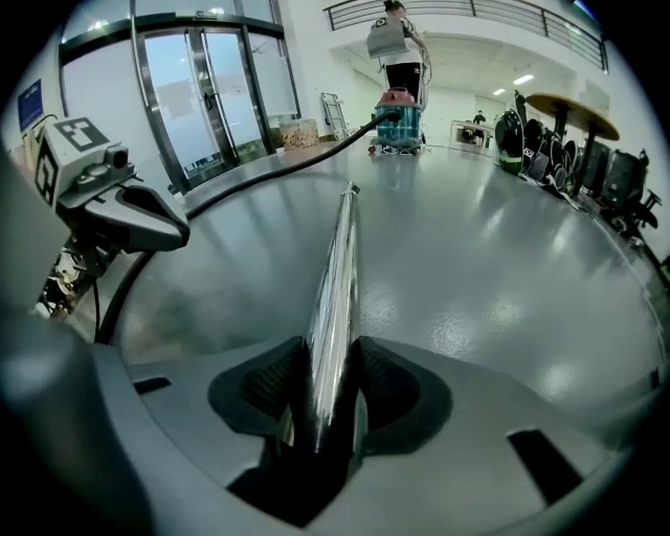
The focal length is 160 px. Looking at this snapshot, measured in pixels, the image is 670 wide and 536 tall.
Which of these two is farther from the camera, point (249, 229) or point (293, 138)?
point (293, 138)

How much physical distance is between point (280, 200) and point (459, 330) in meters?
0.557

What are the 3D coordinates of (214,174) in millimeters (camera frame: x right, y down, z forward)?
(-1694, -1280, 1821)

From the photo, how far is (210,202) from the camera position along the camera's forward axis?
655 mm

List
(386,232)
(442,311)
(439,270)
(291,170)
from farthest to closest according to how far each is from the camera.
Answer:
(291,170) → (386,232) → (439,270) → (442,311)

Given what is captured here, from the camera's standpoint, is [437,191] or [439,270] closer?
[439,270]

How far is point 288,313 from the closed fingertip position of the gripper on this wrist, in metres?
0.104

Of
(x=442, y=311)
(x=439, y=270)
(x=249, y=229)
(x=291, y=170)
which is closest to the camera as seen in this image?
(x=442, y=311)

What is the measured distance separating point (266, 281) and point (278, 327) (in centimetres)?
8.9

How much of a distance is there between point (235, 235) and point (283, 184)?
0.385m

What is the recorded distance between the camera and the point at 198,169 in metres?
1.604

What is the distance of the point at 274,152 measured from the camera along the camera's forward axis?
247.6 cm

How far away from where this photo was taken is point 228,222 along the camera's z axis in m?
0.450

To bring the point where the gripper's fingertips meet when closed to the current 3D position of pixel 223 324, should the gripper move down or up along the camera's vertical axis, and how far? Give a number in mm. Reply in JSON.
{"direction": "down", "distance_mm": 36}

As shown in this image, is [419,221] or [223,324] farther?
[419,221]

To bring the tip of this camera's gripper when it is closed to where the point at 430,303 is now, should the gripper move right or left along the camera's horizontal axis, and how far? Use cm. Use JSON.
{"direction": "right", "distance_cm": 13.3}

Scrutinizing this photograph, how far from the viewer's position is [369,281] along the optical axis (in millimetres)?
217

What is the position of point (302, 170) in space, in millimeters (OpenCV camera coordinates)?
(-164, -527, 826)

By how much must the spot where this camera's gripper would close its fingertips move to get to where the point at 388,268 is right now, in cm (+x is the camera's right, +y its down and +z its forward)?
(9.4, -4.4, 12.1)

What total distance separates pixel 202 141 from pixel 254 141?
0.888 m

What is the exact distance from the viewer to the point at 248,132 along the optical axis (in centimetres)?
196.6

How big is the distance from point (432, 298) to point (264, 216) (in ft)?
1.459

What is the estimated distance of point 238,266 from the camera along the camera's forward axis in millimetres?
283

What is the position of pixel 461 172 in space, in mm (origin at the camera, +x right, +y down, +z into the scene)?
(618, -427, 564)

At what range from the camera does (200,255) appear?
0.336 meters

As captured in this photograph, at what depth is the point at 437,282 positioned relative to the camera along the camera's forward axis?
196mm

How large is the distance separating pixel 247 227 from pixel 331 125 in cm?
390.7
